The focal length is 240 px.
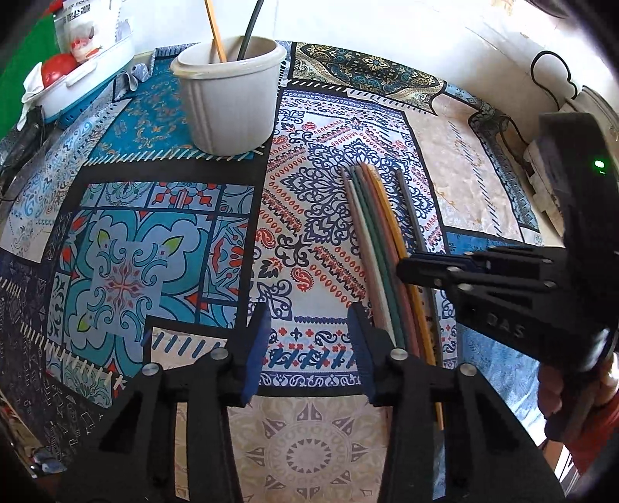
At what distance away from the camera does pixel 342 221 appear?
19.1 cm

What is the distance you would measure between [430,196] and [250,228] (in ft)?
0.594

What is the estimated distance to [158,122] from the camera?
20.9 cm

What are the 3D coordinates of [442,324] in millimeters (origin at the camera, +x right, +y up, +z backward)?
(109, -62, -167)

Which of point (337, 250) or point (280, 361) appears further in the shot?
point (337, 250)

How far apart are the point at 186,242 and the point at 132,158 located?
0.430ft

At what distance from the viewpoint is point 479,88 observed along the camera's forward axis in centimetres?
27.2

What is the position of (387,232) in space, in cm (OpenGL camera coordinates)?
(6.3, 1.3, -18.7)

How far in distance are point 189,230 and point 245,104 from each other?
0.107 m

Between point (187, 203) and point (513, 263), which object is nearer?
point (513, 263)

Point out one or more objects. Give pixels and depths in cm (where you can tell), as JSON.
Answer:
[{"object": "patterned cloth", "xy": [128, 248], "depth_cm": 15.0}, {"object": "white tub", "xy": [74, 81]}, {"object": "white cup", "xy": [232, 101], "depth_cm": 14.6}, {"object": "grey chopstick", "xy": [410, 209], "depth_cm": 20.6}, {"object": "black cord", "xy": [533, 64]}]

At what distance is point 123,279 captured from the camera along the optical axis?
0.459 feet

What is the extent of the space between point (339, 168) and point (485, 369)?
0.784 feet

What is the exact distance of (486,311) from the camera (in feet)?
0.271

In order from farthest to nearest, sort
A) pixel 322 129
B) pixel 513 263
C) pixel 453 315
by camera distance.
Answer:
pixel 322 129 > pixel 453 315 > pixel 513 263

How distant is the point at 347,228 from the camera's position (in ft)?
0.619

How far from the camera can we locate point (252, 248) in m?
0.169

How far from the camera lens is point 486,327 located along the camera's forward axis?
0.266ft
